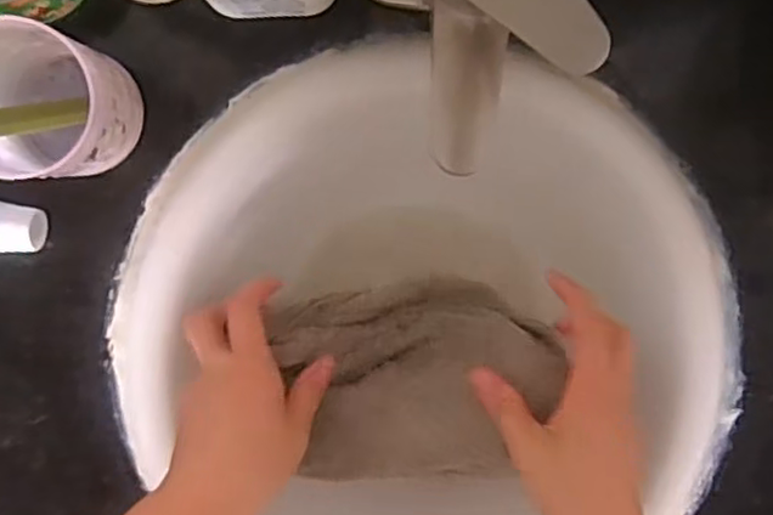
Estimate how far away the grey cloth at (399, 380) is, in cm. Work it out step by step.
Endpoints: (280, 370), (568, 361)
Real size ≈ 18.3 cm
Size in the image = √((568 − 280)² + (370 − 361)²) = 288 px
Focal length ≈ 760 px
Distance from the camera = focal length × real size / size in the image = 760 × 18.3 / 288 = 48.3 cm
